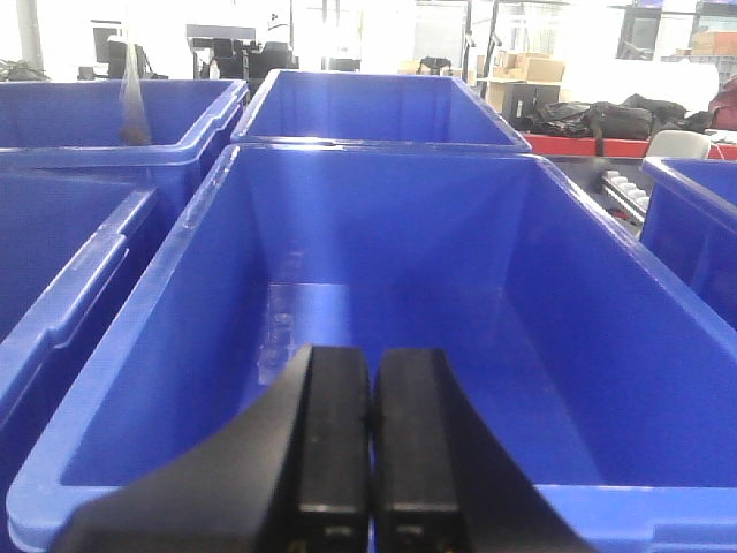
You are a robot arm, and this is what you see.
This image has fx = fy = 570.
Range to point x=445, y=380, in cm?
10.5 centimetres.
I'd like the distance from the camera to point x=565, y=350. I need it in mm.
511 millimetres.
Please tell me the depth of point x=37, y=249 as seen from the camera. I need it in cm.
51.4 centimetres.
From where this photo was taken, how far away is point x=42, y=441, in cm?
22.9 centimetres.
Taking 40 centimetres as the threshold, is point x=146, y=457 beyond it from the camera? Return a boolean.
False
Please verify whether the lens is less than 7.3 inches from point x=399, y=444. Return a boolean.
True
